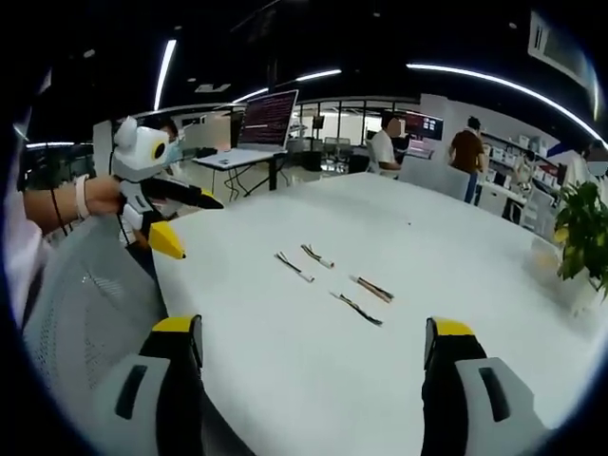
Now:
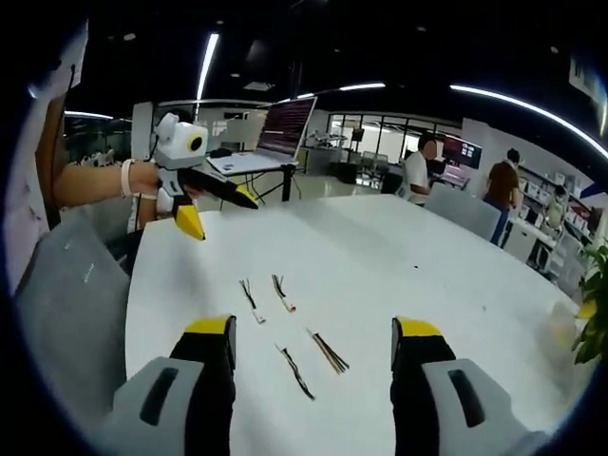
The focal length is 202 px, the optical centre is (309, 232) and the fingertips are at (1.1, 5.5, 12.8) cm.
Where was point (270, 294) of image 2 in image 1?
[306, 259]
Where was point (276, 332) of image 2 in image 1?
[326, 284]
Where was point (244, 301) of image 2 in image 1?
[288, 269]
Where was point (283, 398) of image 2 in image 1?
[358, 331]
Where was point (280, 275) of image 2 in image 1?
[308, 244]
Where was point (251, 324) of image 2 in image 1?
[301, 284]
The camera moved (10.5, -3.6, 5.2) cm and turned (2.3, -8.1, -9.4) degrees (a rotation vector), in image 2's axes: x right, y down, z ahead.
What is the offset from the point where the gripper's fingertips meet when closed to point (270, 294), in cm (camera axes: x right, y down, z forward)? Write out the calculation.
Match in image 1: (306, 259)
Lens distortion: small
Without the rotation = (306, 259) rotated by (-2.3, 8.1, 9.4) degrees = (330, 269)
Parallax in x = 330 - 270 = 60 px
Pixels from centre = 330 - 309 = 21 px
Depth = (focal length * move right - pixels from centre * move ahead) / parallax = (202 * 10.5 - 21 * 5.2) / 60 = (2121 - 109.2) / 60 = 2011.8 / 60 = 33.5 cm
Right of the camera: about -6.9 cm
Down from the camera: about 10.7 cm
Offset = (right, down, depth) - fingertips = (-6.9, 10.7, 33.5) - (1.1, 5.5, 12.8) = (-8.0, 5.2, 20.7) cm
Between the fingers? no
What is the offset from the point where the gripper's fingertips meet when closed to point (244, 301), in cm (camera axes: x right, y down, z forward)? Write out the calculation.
Match in image 1: (288, 269)
Lens distortion: too large to triangulate
Estimated depth: about 30.1 cm
Right of the camera: about -10.5 cm
Down from the camera: about 11.2 cm
Offset = (right, down, depth) - fingertips = (-10.5, 11.2, 30.1) - (1.1, 5.5, 12.8) = (-11.6, 5.7, 17.3) cm
Between the fingers? no
